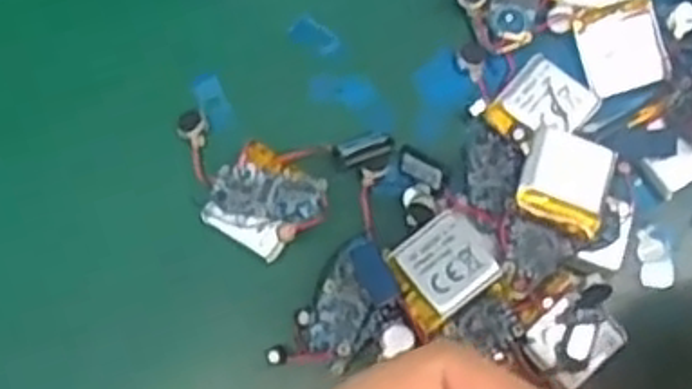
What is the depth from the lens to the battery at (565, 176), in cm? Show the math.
Opposite edges: (581, 137), (553, 224)
Real size parallel to the image plane: about 2.2 cm
Apparent size = sqrt((581 - 553)^2 + (224 - 137)^2) = 91 px
Focal length: about 1030 px
Distance from the camera = focal length * real size / apparent size = 1030 * 2.2 / 91 = 24.9 cm
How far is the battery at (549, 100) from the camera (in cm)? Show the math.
Opposite edges: (561, 68), (503, 135)
Real size parallel to the image plane: about 2.2 cm
Apparent size = sqrt((561 - 503)^2 + (135 - 68)^2) = 89 px
Distance from the camera = focal length * real size / apparent size = 1030 * 2.2 / 89 = 25.5 cm
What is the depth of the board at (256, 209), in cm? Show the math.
Opposite edges: (202, 205), (328, 204)
Real size parallel to the image plane: about 3.1 cm
Apparent size = sqrt((328 - 202)^2 + (205 - 204)^2) = 126 px
Distance from the camera = focal length * real size / apparent size = 1030 * 3.1 / 126 = 25.3 cm
